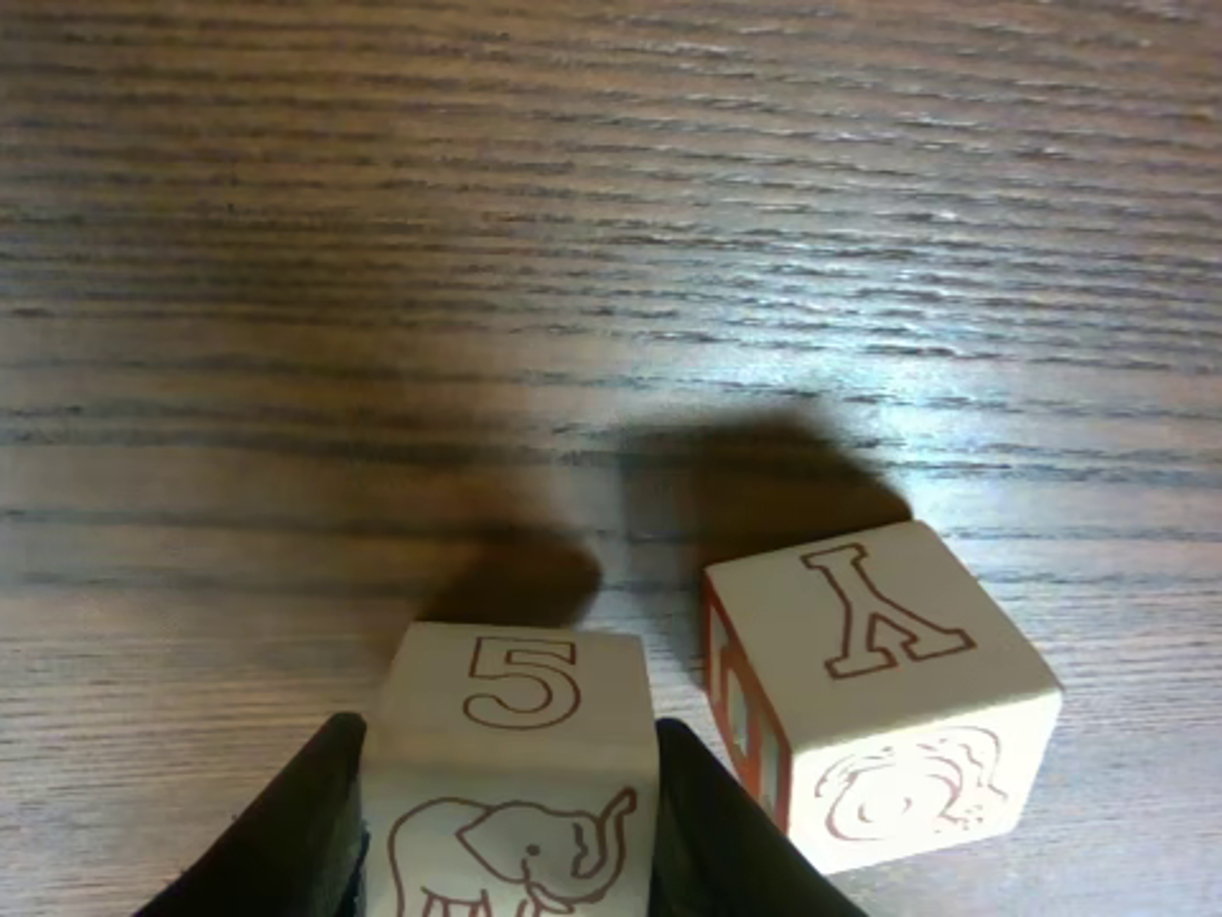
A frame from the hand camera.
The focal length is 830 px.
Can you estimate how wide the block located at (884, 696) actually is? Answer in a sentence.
I'd estimate 3.7 centimeters.
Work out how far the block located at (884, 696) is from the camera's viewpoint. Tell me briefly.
Close to 8.8 centimeters.
